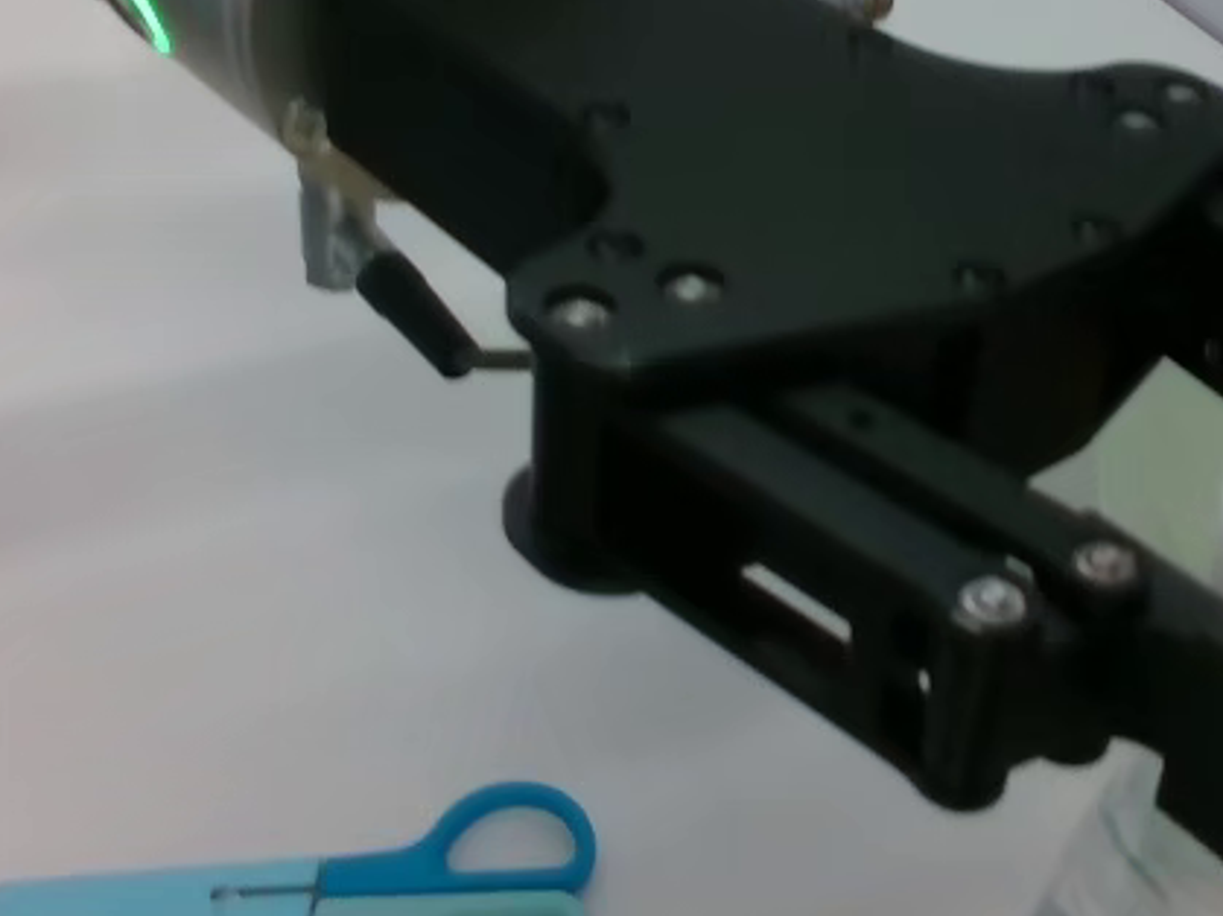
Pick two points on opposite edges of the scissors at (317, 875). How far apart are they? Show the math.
Actual span: about 10.6 cm
Endpoints: (68, 875), (591, 875)
Apparent span = 591 - 68 = 523 px
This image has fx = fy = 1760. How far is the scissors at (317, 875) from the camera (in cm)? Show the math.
Depth = focal length * actual span / apparent span = 1760 * 10.6 / 523 = 35.7 cm
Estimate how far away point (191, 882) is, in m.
0.360
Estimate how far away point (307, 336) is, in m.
0.518
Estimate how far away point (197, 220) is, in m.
0.568
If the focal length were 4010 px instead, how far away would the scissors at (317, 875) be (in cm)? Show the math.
Depth = focal length * actual span / apparent span = 4010 * 10.6 / 523 = 81.3 cm
